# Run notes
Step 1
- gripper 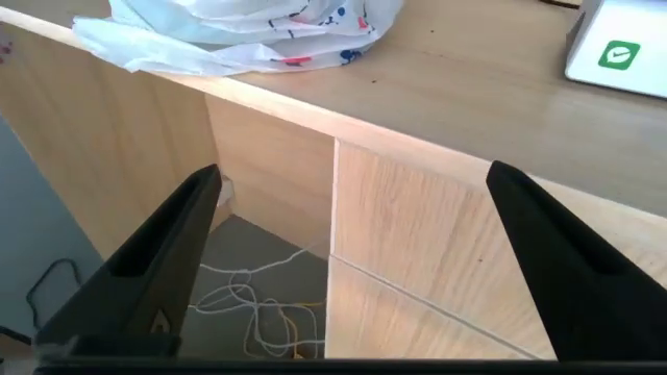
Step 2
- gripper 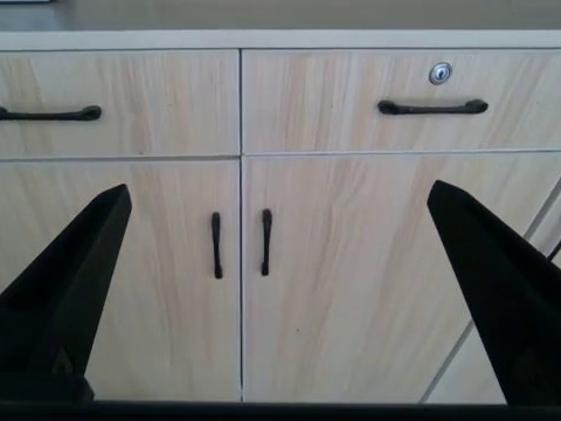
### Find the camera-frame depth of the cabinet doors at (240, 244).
Approx. 0.605 metres.

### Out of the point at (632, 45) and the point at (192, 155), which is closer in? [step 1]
The point at (632, 45).

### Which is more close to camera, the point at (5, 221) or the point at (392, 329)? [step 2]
The point at (5, 221).

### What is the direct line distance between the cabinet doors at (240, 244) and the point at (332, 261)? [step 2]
Approx. 0.165 metres.

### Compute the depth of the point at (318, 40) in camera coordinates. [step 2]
Approx. 0.405 metres.

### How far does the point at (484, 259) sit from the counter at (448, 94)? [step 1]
Approx. 0.121 metres.

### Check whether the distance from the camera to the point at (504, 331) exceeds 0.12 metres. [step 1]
Yes.

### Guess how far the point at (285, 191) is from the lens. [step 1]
Approx. 1.086 metres.

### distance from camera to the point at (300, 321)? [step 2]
Approx. 0.777 metres.

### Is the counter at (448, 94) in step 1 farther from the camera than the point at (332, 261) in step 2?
No.

